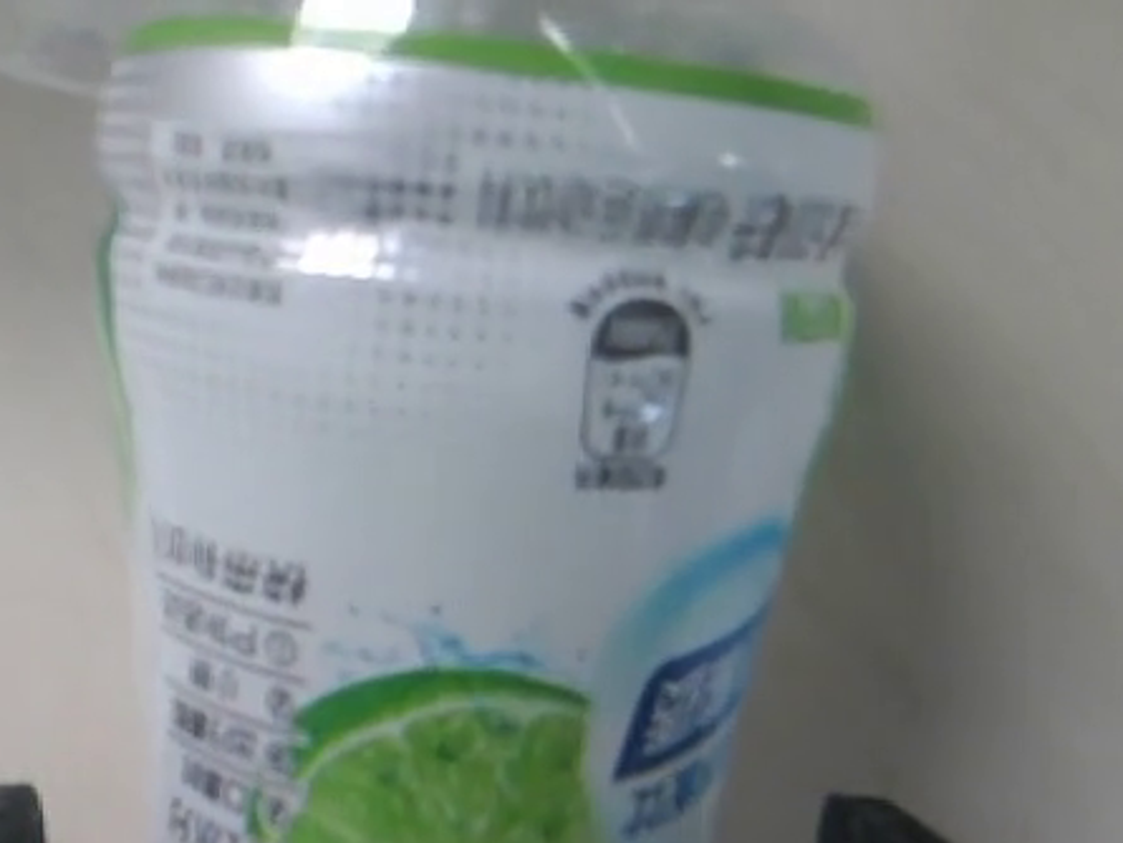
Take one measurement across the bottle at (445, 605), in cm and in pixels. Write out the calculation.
Actual size ~ 5.4 cm
Edge pixels: (146, 605), (767, 606)
Size in the image = sqrt((767 - 146)**2 + (606 - 605)**2) = 621 px
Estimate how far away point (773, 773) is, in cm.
15.7
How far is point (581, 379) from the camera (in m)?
0.088
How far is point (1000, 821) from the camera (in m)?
0.151
